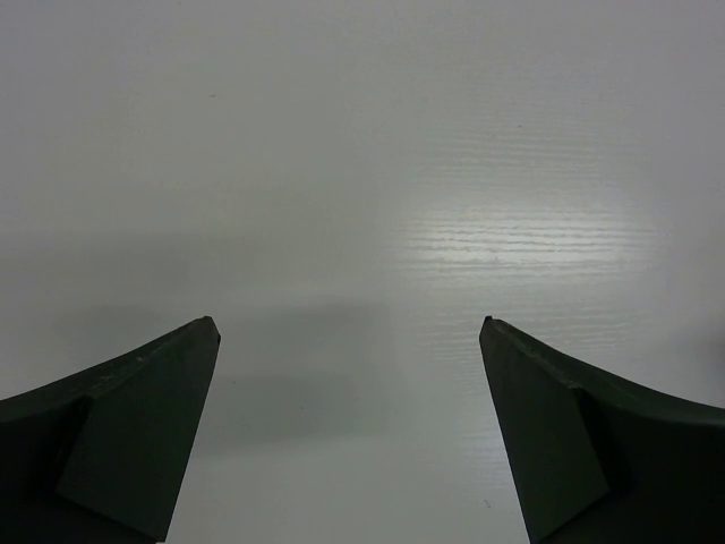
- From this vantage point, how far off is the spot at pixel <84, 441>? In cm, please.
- Roughly 7.9 centimeters.
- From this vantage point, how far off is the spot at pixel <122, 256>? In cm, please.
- Roughly 24.2 centimeters.
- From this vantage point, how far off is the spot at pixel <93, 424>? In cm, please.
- Roughly 8.2 centimeters.
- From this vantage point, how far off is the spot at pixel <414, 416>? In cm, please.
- Roughly 25.4 centimeters.
